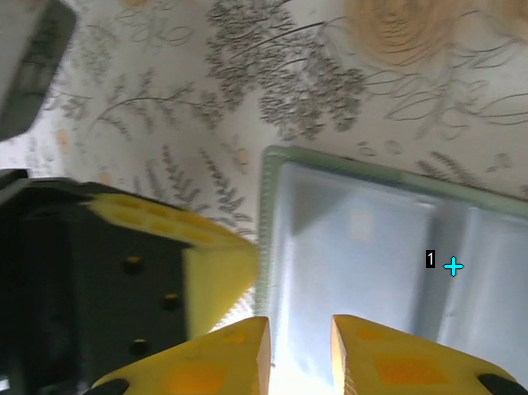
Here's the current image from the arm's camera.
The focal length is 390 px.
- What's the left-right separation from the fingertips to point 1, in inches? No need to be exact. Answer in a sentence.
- Measured sideways from the fingers, the position of point 1 is 2 in right.
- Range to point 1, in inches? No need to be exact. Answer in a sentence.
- Along the camera's viewing axis, point 1 is 5 in out.
